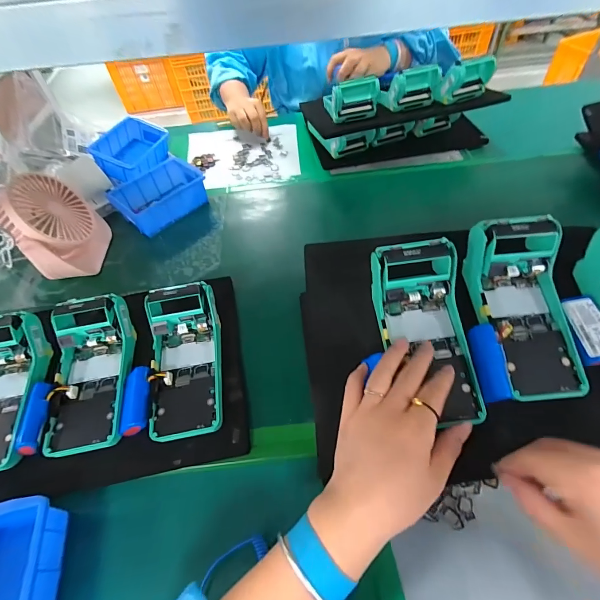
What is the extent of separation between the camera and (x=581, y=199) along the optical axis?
637mm

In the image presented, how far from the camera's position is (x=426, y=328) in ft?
1.12

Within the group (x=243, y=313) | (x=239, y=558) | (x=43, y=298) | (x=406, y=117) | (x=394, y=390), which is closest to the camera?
(x=394, y=390)

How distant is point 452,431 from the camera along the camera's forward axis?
27.8cm

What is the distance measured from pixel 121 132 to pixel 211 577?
0.76 metres

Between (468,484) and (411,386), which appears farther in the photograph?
(468,484)

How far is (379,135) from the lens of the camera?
0.66m

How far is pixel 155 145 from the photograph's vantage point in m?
0.71

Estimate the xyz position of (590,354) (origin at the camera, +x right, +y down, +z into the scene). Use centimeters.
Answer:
(27.1, 5.1, 31.6)

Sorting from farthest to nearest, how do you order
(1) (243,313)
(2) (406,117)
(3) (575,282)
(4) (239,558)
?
(2) (406,117)
(1) (243,313)
(3) (575,282)
(4) (239,558)

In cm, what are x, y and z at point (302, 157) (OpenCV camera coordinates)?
(0.6, -30.0, 71.3)

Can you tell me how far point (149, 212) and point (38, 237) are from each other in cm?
15.5

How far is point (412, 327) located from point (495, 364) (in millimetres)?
79

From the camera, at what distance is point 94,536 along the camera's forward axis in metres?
0.32

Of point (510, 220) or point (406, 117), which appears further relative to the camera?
point (406, 117)

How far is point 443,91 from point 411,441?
2.005 ft

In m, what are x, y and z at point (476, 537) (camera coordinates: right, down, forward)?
(0.161, 0.217, 0.309)

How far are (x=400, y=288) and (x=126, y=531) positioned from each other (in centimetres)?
35.3

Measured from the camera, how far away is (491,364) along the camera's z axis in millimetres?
306

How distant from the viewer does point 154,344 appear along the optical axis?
404 millimetres

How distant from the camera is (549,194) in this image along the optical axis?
68.2cm

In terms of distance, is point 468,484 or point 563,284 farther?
point 563,284

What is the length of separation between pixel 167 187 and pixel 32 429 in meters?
0.44
